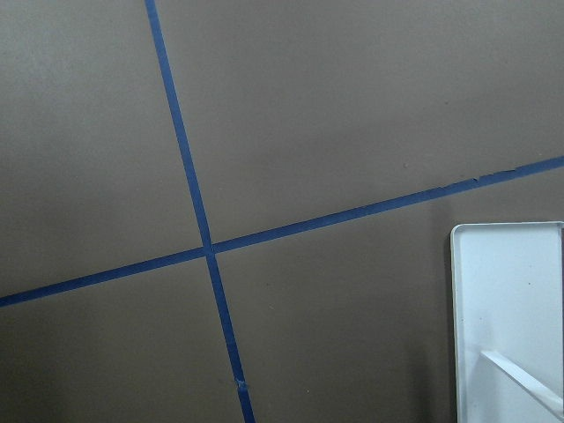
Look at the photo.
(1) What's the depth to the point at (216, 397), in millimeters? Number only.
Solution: 401
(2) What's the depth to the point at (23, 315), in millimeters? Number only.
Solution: 420
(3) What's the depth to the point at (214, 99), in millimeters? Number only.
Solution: 410
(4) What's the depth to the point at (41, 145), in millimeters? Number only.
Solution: 424
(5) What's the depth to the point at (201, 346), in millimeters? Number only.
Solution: 404
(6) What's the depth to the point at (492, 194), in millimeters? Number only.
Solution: 385
